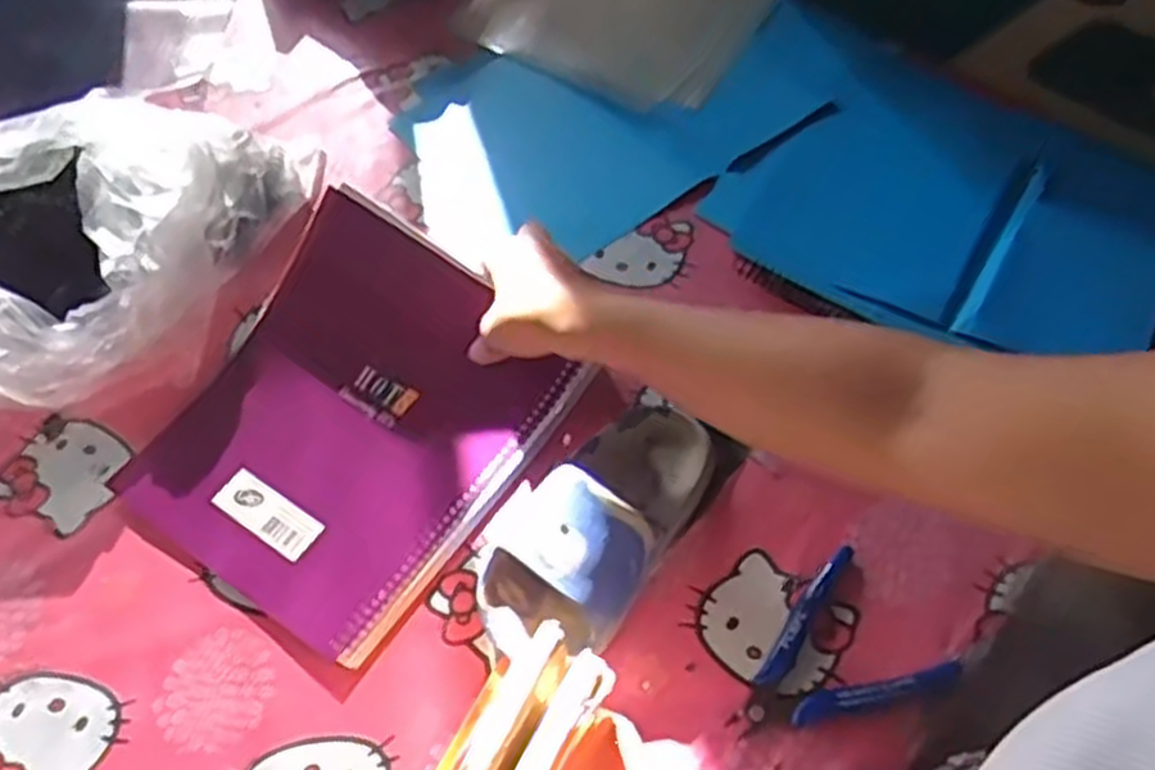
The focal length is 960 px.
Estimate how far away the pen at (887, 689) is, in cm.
50.0
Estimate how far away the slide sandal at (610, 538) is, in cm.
54.4
